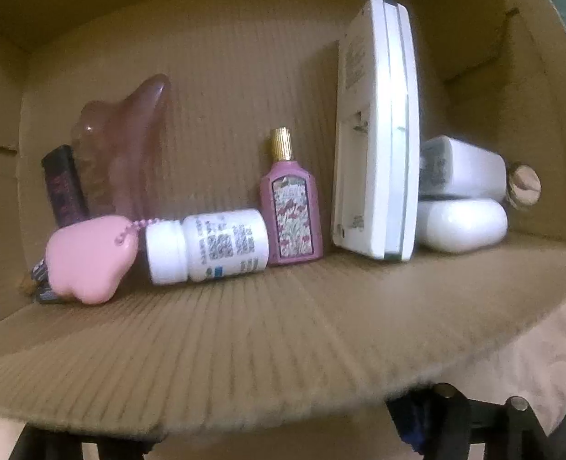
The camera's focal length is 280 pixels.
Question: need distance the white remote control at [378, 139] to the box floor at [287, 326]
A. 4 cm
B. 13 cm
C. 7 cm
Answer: C. 7 cm

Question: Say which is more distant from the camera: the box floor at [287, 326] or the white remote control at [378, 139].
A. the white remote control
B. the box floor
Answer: A. the white remote control

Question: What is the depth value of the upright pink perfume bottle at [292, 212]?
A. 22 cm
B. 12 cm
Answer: B. 12 cm

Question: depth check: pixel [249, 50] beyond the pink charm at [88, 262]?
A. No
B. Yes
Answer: B. Yes

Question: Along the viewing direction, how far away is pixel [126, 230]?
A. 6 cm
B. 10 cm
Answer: B. 10 cm

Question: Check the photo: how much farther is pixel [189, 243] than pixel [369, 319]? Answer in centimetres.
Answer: 3 cm.

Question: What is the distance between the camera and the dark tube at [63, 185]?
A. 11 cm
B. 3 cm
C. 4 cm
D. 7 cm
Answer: A. 11 cm

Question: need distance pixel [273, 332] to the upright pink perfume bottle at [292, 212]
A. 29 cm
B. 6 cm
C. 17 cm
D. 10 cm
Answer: B. 6 cm

